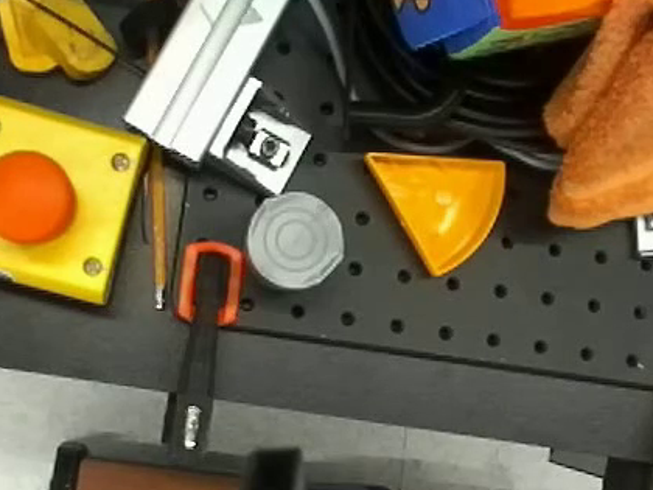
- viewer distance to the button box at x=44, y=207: 22 inches
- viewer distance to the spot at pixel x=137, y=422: 51 inches
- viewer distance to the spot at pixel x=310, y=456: 53 inches
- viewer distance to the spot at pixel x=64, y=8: 24 inches
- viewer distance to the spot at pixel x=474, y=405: 26 inches
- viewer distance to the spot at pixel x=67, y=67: 24 inches
